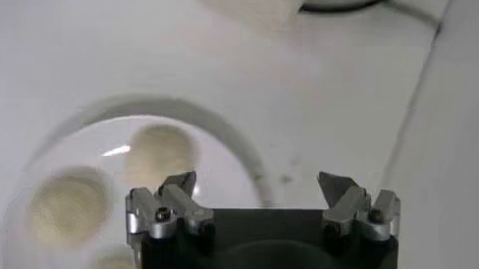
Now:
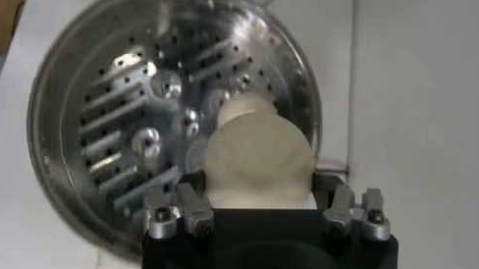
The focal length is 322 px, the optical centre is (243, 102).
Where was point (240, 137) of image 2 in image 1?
out of view
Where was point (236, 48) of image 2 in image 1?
out of view
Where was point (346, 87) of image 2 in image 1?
out of view
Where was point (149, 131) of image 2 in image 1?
out of view
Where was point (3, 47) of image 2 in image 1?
out of view
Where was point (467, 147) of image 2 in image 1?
out of view
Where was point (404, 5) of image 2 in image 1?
out of view
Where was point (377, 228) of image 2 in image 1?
on the gripper
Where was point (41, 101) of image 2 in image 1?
out of view
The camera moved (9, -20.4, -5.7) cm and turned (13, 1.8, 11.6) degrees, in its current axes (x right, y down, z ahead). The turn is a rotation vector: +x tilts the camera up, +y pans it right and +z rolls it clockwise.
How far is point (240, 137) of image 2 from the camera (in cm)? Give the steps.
Match in image 1: out of view, so can't triangulate
Depth ≈ 22.7 cm
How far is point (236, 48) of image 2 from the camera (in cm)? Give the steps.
Match in image 1: out of view, so can't triangulate
Depth ≈ 43.3 cm
